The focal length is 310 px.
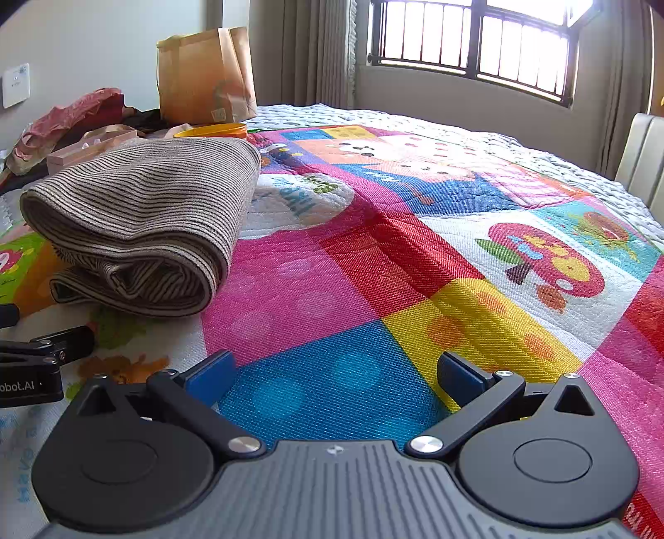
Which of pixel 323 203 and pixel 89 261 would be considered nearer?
pixel 89 261

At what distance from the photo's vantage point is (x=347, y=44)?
159.0 centimetres

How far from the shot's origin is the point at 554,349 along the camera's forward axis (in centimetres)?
14.3

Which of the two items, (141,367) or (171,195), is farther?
(171,195)

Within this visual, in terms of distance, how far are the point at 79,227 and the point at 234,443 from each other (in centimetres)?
18.6

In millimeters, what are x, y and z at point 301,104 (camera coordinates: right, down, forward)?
(-244, -1284, 1983)

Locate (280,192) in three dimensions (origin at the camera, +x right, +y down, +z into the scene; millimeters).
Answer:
(-51, -84, 281)

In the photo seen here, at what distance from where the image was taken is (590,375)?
0.419 feet

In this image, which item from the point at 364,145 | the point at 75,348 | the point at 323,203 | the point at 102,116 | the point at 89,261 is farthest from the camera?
the point at 102,116

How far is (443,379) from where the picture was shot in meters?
0.131

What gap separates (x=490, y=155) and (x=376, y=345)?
2.071ft

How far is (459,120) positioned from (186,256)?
6.599 feet

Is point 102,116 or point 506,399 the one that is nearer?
point 506,399

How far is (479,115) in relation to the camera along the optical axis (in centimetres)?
158.5

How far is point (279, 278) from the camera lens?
206 mm

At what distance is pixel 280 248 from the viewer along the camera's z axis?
0.232 meters

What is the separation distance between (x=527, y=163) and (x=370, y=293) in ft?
2.236

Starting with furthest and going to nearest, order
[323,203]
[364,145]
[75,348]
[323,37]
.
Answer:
1. [323,37]
2. [364,145]
3. [323,203]
4. [75,348]

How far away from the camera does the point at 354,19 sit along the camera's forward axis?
1514 mm

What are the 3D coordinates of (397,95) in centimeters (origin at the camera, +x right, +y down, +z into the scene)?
(41.3, -122.5, 175.6)

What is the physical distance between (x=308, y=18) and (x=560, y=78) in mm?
1727

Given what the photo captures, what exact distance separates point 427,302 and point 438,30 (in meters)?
2.171

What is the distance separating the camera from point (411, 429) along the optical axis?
0.125m
